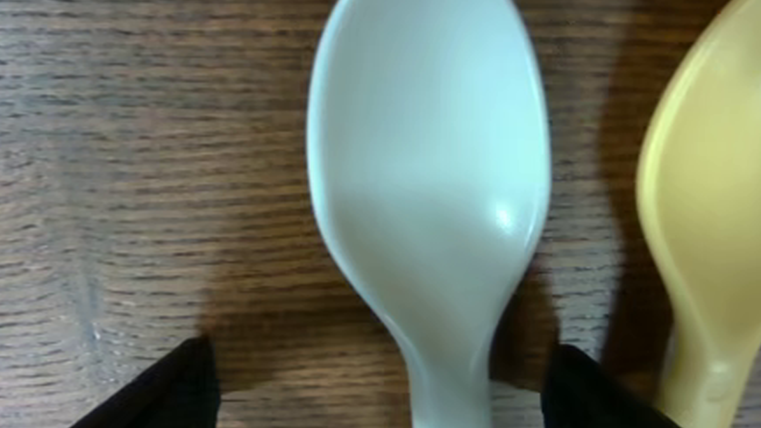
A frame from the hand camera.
**Question:** distance from camera to the white spoon at pixel [428, 155]? A rough figure will do.
**Answer:** Somewhere near 3 inches.

